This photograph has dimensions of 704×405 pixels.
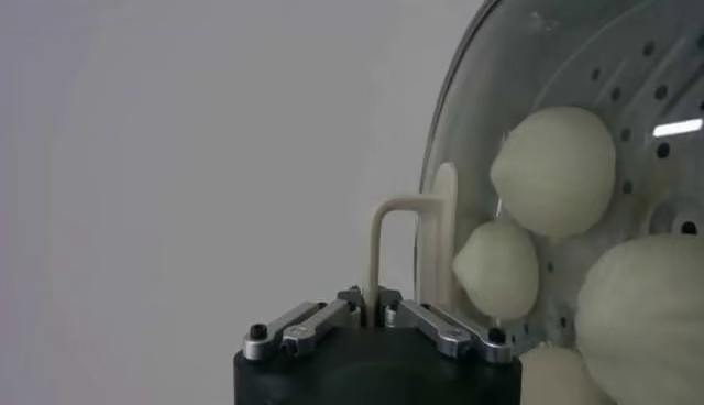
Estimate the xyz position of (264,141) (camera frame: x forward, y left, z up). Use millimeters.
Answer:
(523, 126, 97)

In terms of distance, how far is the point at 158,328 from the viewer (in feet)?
1.742

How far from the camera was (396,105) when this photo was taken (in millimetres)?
523

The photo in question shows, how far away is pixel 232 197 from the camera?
1.736 feet

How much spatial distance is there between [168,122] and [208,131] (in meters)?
0.057

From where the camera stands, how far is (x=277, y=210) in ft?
1.762

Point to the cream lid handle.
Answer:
(440, 244)

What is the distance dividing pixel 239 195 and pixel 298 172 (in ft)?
0.305

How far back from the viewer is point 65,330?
0.520 metres

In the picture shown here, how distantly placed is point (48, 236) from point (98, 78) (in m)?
0.234

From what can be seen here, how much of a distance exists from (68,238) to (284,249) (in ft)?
1.005

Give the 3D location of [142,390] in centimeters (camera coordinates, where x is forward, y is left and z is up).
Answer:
(53.2, 31.0, -26.8)

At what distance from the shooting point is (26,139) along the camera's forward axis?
1.648ft

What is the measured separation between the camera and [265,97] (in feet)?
1.709

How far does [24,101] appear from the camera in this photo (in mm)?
501
